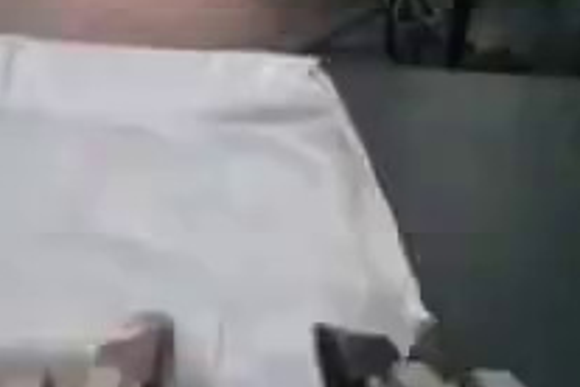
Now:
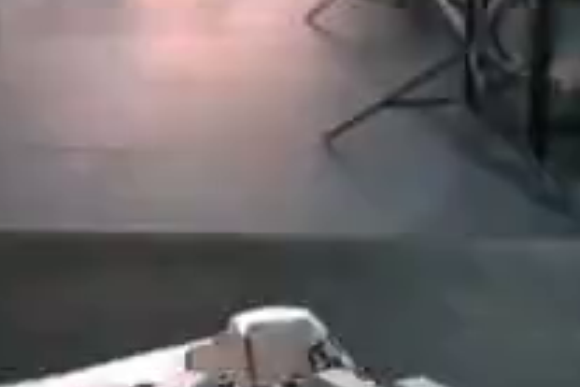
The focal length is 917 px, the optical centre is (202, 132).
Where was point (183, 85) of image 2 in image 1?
[109, 23]
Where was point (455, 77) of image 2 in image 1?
[377, 29]
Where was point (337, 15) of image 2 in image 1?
out of view
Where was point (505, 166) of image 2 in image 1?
hidden
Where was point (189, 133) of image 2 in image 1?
hidden
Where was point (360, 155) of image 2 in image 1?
hidden
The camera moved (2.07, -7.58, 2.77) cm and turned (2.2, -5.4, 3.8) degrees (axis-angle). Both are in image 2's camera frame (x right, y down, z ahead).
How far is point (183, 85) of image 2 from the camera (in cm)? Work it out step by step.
Match in image 1: (109, 23)
Lens distortion: small
With the camera's turn undone = (109, 23) rotated by (-2.2, 5.4, -3.8) degrees = (190, 63)
Parallax in y = 63 - 85 = -22 px
Pixels from centre = 63 - 132 = -69 px
Depth = (focal length * move down - pixels from centre * move ahead) / parallax = (917 * (-7.58) - (-69) * 2.77) / (-22) = (-6950.86 - (-191.13)) / (-22) = -6759.73 / (-22) = 307.3 cm
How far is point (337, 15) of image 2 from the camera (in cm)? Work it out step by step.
Match in image 1: out of view, so can't triangulate
Estimated depth ~ 347.9 cm
